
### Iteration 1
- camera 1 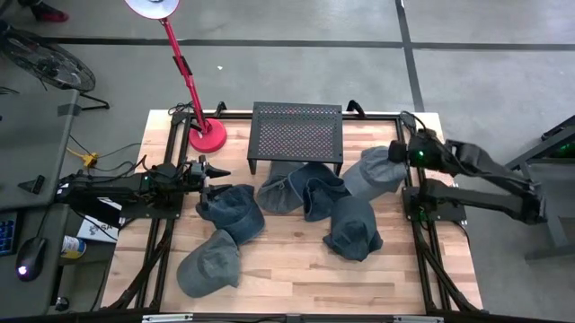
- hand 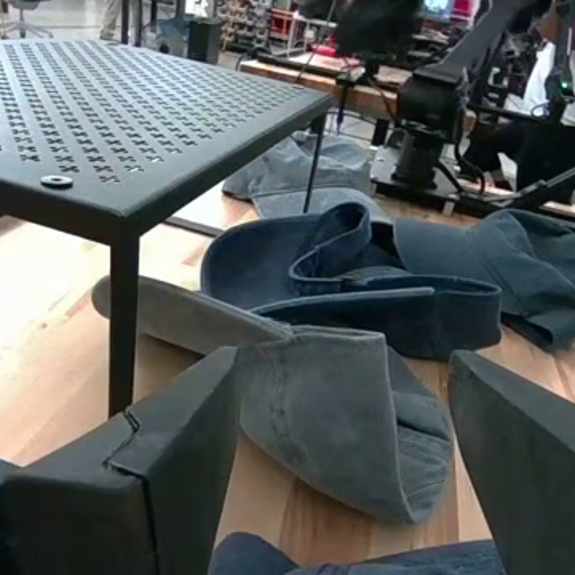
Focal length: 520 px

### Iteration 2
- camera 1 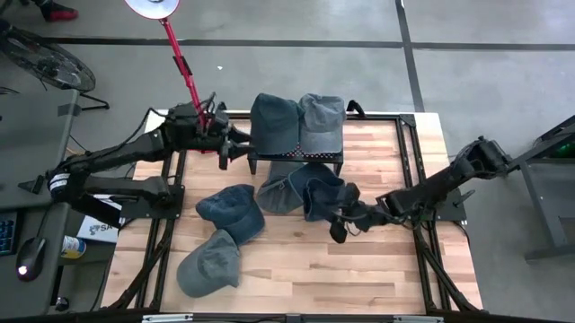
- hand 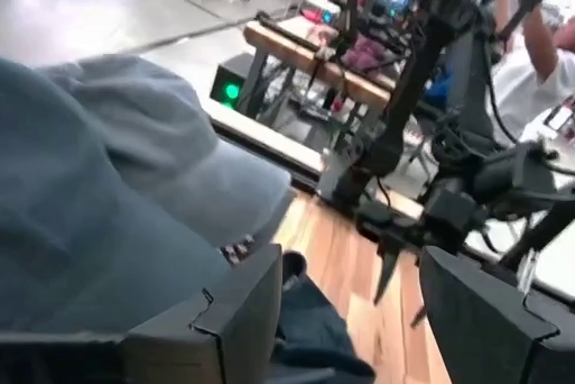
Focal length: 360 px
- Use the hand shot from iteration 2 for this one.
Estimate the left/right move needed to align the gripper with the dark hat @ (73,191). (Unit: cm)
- Estimate: 12.6 centimetres left.
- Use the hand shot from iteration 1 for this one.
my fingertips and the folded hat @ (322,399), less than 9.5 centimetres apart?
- no
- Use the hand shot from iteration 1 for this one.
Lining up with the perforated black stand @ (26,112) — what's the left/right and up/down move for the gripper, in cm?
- Move 14.2 centimetres left and 5.2 centimetres up to align with the perforated black stand @ (26,112).
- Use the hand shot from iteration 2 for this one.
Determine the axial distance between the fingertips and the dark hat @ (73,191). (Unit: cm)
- Something like 6.3 centimetres.
